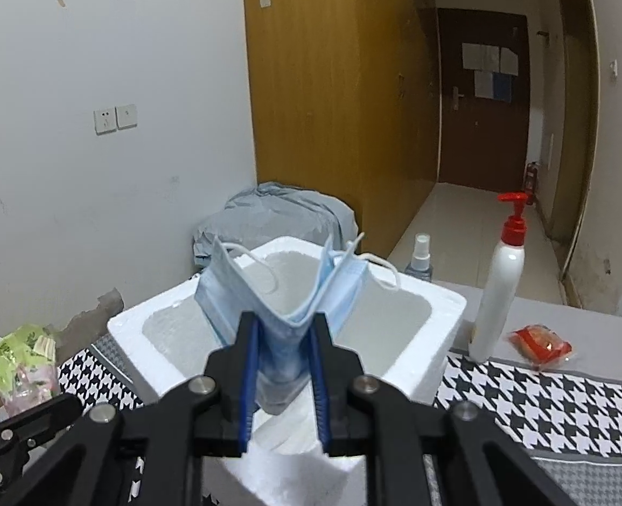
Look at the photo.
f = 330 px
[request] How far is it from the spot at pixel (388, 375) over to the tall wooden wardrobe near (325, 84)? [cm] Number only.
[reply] 140
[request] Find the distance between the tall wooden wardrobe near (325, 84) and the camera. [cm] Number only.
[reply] 131
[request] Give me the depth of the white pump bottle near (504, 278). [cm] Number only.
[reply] 30
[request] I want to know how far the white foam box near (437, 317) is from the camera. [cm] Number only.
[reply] 19
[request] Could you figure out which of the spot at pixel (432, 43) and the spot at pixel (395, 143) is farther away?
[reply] spot at pixel (432, 43)
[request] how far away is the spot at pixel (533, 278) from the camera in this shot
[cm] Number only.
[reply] 181
